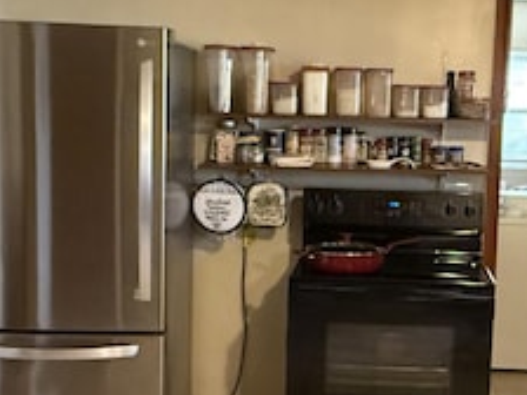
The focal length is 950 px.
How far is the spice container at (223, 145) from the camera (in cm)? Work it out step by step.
Edge pixels: (225, 119), (221, 166)
Physical size: about 18.4 cm
Apparent size = sqrt((225 - 221)^2 + (166 - 119)^2) = 47 px
Depth = focal length * physical size / apparent size = 950 * 18.4 / 47 = 371.9 cm
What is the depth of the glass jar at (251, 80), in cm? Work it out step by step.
Edge pixels: (255, 45), (250, 115)
Physical size: about 27.1 cm
Apparent size = sqrt((255 - 250)^2 + (115 - 45)^2) = 70 px
Depth = focal length * physical size / apparent size = 950 * 27.1 / 70 = 367.8 cm
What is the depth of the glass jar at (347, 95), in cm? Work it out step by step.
Edge pixels: (347, 66), (347, 116)
Physical size: about 19.3 cm
Apparent size = 116 - 66 = 50 px
Depth = focal length * physical size / apparent size = 950 * 19.3 / 50 = 366.7 cm
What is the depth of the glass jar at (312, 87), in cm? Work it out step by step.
Edge pixels: (314, 65), (314, 116)
Physical size: about 19.7 cm
Apparent size = 116 - 65 = 51 px
Depth = focal length * physical size / apparent size = 950 * 19.7 / 51 = 367.0 cm
